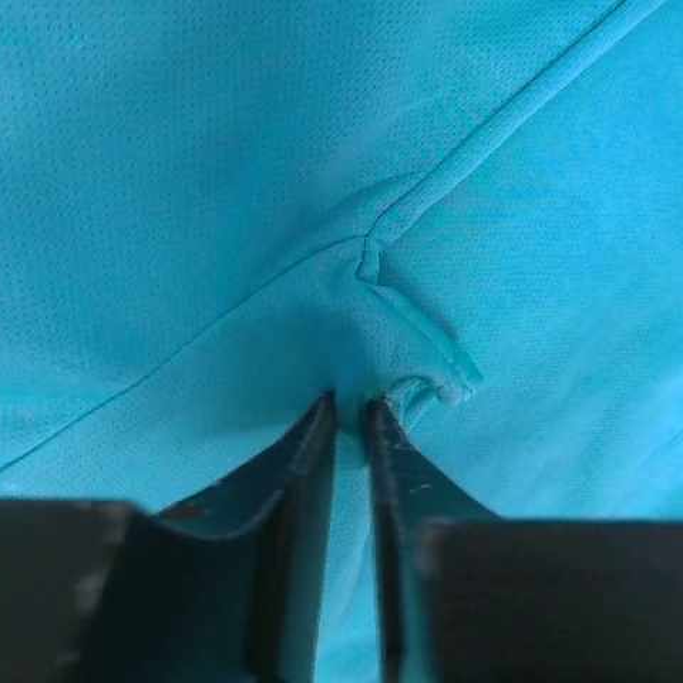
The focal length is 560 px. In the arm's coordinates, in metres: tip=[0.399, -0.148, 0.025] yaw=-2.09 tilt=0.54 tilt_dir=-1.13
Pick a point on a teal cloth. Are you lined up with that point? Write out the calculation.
Teal cloth: pixel (538, 216)
Going straight down, the gripper lands at: (351, 411)
Error right in the image ≈ 0.057 m
Error up in the image ≈ 0.046 m
Image right, in the arm's axes = (cos(yaw), sin(yaw)) = (cos(-2.09), sin(-2.09)) = (-0.496, -0.868)
Image up, in the arm's axes = (-sin(yaw), cos(yaw)) = (0.868, -0.496)
Move = error right × image right + error up × image up = 0.057 × (-0.496, -0.868) + 0.046 × (0.868, -0.496) = (0.012, -0.072) m
Target = tip + move = (0.399, -0.148) + (0.012, -0.072) = (0.411, -0.220) m
Distance to move = √(0.012² + (-0.072)²) = 0.073 m
Lined up (within 0.02 m)? 0.073 ≥ 0.02, so no
